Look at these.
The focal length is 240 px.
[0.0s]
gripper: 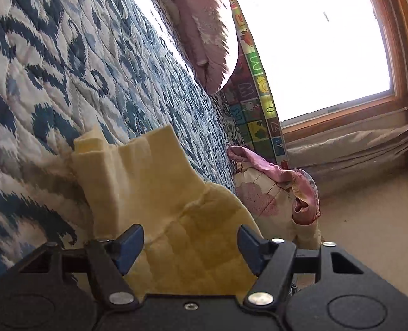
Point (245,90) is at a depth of 170.4 cm.
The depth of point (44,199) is 13.2 cm.
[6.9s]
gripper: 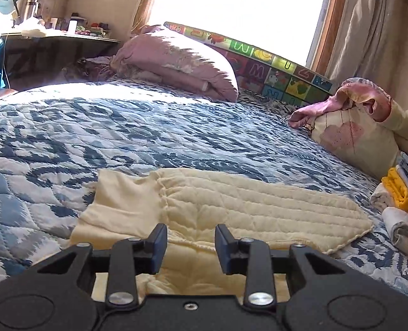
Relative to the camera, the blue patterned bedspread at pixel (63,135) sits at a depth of 36.6 cm.
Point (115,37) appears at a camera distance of 158.9 cm.
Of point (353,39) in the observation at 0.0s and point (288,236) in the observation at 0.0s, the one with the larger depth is point (353,39) in the observation at 0.0s.
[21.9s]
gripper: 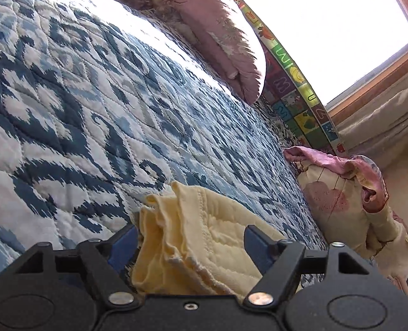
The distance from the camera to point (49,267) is 6.5 cm.
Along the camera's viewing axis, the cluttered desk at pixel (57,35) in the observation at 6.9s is 88.9 cm out.
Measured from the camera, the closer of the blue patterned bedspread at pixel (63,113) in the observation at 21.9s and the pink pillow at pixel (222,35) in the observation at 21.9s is the blue patterned bedspread.
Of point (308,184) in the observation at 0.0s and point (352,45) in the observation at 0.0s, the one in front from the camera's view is point (308,184) in the observation at 0.0s.
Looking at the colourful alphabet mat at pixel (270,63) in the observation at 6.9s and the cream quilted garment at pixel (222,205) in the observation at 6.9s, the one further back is the colourful alphabet mat.
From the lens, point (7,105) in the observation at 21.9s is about 13.9 cm away.
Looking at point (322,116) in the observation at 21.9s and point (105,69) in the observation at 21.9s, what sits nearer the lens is point (105,69) in the observation at 21.9s.
